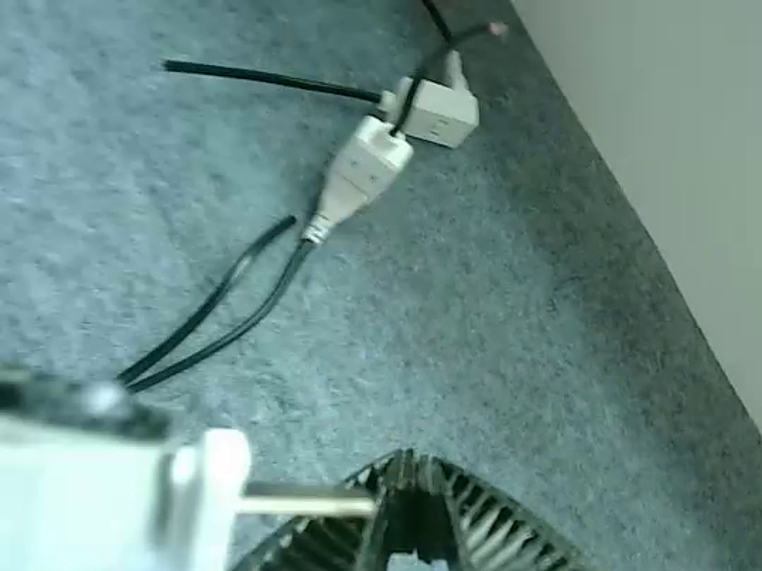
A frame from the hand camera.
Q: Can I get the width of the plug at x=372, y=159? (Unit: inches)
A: about 1.0 in
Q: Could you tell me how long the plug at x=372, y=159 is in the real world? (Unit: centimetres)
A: about 7.0 cm
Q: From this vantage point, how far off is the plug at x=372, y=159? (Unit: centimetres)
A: about 32.3 cm
